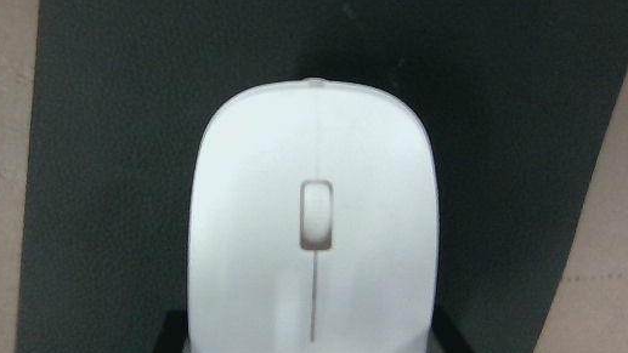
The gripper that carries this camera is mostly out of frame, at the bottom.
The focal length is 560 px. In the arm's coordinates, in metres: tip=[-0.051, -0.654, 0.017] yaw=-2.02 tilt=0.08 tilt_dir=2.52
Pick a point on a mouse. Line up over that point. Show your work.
Mouse: at (314, 218)
Where the gripper would land: (302, 336)
Error right in the picture ≈ 0.002 m
Error up in the picture ≈ 0.041 m
Picture right, in the arm's axes = (cos(yaw), sin(yaw)) = (cos(-2.02), sin(-2.02)) = (-0.434, -0.901)
Picture up, in the arm's axes = (-sin(yaw), cos(yaw)) = (0.901, -0.434)
Move = error right · picture right + error up · picture up = 0.002 · (-0.434, -0.901) + 0.041 · (0.901, -0.434) = (0.036, -0.020) m
New position = tip + move = (-0.051, -0.654) + (0.036, -0.020) = (-0.015, -0.674) m
Length of the move = √(0.036² + (-0.020)²) = 0.041 m
Already lined up (within 0.02 m)? 0.041 ≥ 0.02, so no
